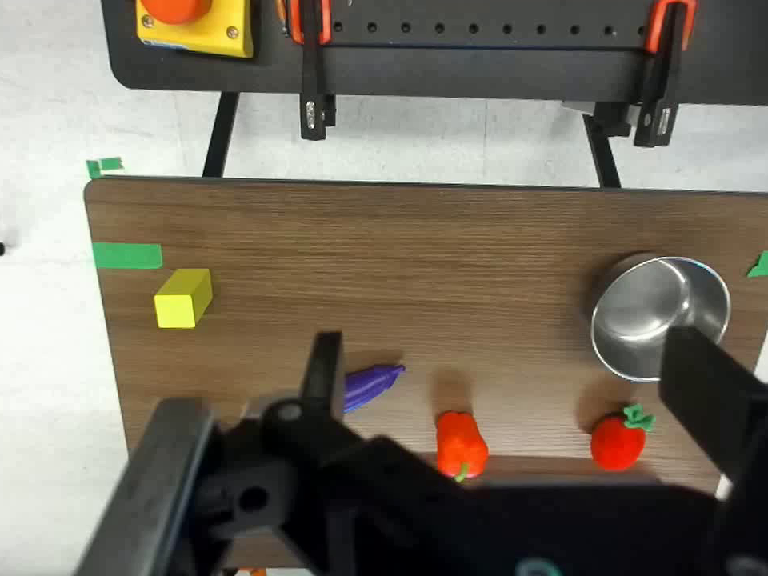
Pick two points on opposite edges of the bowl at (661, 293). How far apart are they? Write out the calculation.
Actual size ≈ 12.1 cm
Edge pixels: (593, 348), (716, 273)
Size in pixels = √((716 - 593)² + (348 - 273)²) = 144 px
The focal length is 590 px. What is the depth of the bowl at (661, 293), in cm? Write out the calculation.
Depth = focal length · actual size / size in pixels = 590 · 12.1 / 144 = 49.6 cm
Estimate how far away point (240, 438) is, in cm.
11.5
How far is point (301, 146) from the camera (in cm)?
113.0
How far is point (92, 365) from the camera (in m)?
1.323
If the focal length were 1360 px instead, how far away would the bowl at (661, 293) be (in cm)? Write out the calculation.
Depth = focal length · actual size / size in pixels = 1360 · 12.1 / 144 = 114.3 cm
